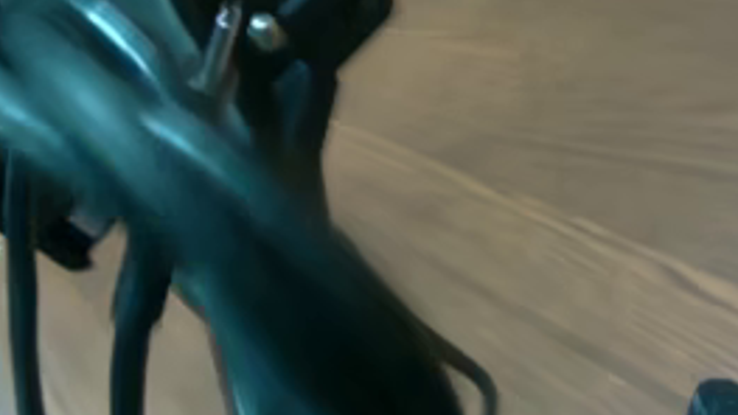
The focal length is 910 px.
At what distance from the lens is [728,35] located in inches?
27.08

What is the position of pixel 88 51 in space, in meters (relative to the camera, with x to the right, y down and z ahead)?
(-0.044, -0.025, 0.138)

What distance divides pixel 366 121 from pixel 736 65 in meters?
0.307

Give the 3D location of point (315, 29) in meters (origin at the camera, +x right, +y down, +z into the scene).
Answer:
(-0.011, -0.038, 0.190)

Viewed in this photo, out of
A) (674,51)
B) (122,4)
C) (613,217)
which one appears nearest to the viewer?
(122,4)

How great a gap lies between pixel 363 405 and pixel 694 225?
20.80 inches

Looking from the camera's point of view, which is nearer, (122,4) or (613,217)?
(122,4)

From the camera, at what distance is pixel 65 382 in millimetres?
815

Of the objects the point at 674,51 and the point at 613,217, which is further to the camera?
the point at 674,51

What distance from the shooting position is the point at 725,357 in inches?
21.57

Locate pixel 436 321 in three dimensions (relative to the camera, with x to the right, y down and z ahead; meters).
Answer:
(0.044, 0.076, 0.660)

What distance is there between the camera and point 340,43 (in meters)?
0.196

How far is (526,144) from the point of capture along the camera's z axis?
71.9cm

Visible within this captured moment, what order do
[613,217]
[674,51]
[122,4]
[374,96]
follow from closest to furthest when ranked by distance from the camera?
1. [122,4]
2. [613,217]
3. [674,51]
4. [374,96]

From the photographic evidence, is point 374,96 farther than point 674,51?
Yes

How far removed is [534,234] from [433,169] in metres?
0.118

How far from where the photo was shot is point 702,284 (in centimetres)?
58.1

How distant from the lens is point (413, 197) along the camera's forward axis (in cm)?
74.4

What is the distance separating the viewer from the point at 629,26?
74.1cm

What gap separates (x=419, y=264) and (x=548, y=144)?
0.133 metres

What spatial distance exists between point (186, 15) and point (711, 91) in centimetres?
59.2

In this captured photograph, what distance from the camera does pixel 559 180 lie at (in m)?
0.682

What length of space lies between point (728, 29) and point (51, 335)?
64.8 cm
